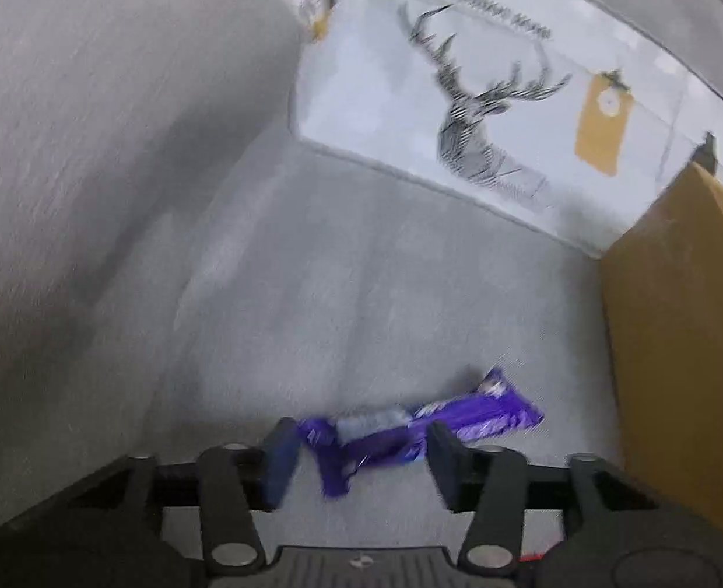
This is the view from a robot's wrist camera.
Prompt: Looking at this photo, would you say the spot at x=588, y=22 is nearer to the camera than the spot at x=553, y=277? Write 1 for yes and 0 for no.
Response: 0

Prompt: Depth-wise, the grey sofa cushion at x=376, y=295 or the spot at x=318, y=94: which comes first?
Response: The grey sofa cushion at x=376, y=295.

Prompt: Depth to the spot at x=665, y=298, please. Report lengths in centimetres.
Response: 25.5 cm.

